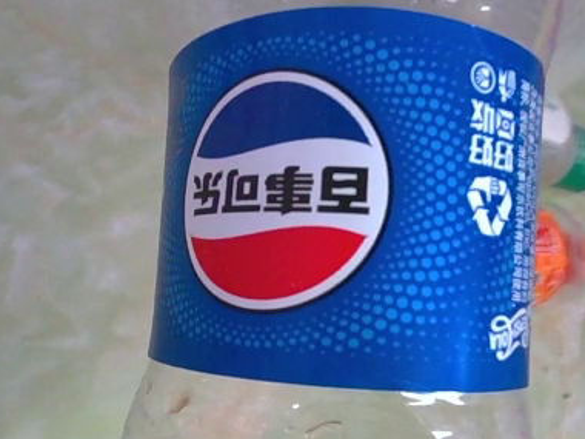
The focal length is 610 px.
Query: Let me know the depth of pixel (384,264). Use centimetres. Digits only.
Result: 6
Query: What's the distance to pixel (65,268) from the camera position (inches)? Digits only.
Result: 10
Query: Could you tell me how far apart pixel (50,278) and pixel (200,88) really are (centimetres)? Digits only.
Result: 19
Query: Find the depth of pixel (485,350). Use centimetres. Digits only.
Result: 7
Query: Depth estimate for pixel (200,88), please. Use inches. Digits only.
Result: 3
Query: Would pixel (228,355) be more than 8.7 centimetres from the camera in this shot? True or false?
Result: false
